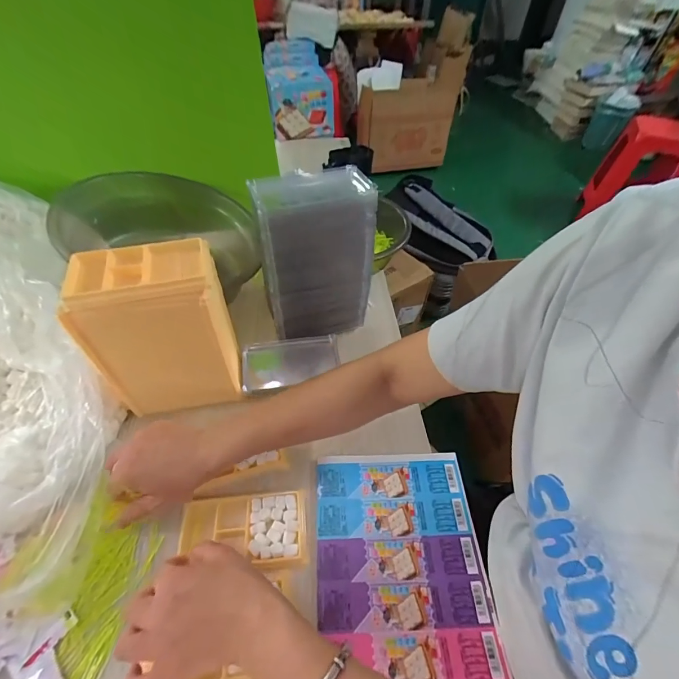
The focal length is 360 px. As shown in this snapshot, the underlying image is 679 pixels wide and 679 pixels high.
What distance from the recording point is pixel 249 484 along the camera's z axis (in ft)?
1.421

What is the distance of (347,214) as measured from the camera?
0.425 meters

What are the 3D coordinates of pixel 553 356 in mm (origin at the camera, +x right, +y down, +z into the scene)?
(150, 12, 252)

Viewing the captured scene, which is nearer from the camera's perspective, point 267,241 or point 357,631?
point 357,631

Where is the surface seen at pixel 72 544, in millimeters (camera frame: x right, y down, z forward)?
(-258, 199, 349)

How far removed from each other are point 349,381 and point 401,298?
0.848m

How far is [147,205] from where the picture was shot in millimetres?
655

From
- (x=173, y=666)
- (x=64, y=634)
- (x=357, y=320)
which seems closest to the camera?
(x=173, y=666)

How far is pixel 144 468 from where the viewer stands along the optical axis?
355 millimetres

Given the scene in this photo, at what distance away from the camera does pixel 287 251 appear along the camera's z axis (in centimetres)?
44.0

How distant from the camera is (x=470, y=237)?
135.7cm

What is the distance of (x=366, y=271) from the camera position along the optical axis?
498mm

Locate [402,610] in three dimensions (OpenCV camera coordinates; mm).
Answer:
(62, 265, 353)

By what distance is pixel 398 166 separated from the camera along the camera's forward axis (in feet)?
8.178

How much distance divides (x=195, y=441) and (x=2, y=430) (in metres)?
0.245

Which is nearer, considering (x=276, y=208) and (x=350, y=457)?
(x=276, y=208)

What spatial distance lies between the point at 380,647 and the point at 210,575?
172mm

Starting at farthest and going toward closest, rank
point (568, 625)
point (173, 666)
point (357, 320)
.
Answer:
point (357, 320)
point (173, 666)
point (568, 625)

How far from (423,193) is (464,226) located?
0.804 feet

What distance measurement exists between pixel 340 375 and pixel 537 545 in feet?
0.732

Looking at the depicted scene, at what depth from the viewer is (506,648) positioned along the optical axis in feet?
1.086

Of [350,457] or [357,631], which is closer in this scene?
[357,631]

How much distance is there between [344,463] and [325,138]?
1.023 meters
